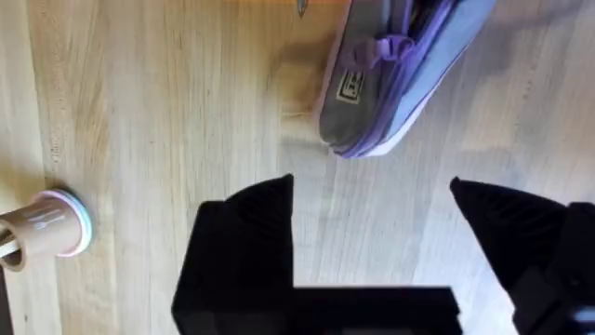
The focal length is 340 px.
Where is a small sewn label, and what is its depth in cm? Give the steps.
Pixel: (351, 82)
Opposite edges: (347, 101), (353, 71)
Size in pixels = sqrt((353 - 347)^2 + (101 - 71)^2) = 31 px
Actual size: about 1.9 cm
Depth = focal length * actual size / size in pixels = 340 * 1.9 / 31 = 20.8 cm
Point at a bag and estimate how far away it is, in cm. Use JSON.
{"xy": [403, 40], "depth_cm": 18.0}
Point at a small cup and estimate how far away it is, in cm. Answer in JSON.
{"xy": [50, 228], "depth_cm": 35.1}
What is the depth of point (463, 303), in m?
0.301
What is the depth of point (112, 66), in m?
0.335
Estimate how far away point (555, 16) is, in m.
0.235
